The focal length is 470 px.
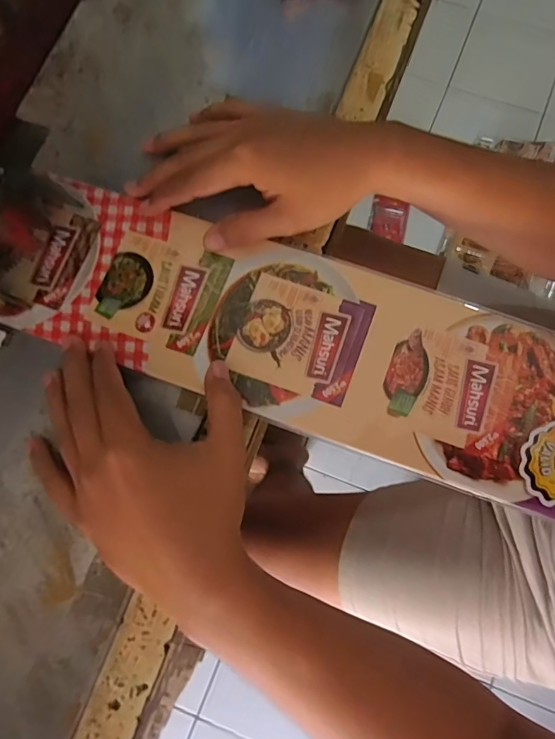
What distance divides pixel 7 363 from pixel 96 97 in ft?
0.744

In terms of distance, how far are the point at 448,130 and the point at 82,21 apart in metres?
1.305

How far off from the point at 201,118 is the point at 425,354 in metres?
0.250

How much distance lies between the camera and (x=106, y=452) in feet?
0.976

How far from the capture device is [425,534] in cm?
51.1

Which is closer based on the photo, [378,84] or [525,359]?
[525,359]

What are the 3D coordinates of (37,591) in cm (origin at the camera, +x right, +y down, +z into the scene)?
(-14.8, 14.3, 33.9)

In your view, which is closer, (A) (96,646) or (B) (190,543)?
(B) (190,543)

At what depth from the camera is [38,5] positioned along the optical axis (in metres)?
0.359

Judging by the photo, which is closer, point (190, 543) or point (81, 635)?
point (190, 543)

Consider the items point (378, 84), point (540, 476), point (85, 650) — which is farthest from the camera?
point (378, 84)

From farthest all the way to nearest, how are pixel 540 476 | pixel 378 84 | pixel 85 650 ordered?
1. pixel 378 84
2. pixel 85 650
3. pixel 540 476

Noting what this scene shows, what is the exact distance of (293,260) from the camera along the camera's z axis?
0.347 m

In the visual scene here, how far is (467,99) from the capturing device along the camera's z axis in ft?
4.452

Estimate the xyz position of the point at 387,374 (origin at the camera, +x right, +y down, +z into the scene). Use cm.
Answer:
(8.0, 0.3, 32.0)

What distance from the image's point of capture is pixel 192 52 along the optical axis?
40.5 cm

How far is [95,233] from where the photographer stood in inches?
15.18

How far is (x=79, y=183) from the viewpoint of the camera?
1.303 ft

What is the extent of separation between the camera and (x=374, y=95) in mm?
373

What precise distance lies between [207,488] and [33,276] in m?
0.215

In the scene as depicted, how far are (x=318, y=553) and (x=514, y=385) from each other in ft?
1.185

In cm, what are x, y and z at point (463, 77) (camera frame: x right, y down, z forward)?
(57.3, -89.1, 132.8)
